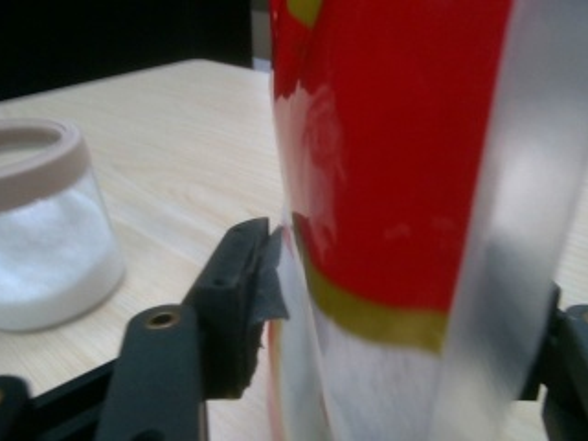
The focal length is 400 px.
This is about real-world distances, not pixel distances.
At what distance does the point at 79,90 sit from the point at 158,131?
223mm

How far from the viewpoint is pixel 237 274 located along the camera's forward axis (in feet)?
0.248

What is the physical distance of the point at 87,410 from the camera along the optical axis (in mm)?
66

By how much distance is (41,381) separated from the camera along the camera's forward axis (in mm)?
199

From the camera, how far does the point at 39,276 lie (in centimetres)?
21.0

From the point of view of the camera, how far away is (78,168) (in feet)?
0.669

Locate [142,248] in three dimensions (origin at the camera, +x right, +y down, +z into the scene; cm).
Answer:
(-10.5, 2.0, 28.4)

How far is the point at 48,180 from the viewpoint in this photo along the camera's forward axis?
0.190 meters

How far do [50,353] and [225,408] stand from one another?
0.327ft

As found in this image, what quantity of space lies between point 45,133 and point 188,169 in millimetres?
161

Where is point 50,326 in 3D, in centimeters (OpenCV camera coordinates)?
(-13.4, 5.8, 22.8)

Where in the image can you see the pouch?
(390, 166)

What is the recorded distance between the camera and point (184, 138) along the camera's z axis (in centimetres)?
44.4

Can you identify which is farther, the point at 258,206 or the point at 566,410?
the point at 258,206

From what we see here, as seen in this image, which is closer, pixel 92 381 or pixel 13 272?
pixel 92 381

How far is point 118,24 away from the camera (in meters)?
0.858

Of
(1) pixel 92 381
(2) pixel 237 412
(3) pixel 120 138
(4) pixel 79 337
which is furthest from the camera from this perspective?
(3) pixel 120 138

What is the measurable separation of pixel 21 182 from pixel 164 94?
42.7cm
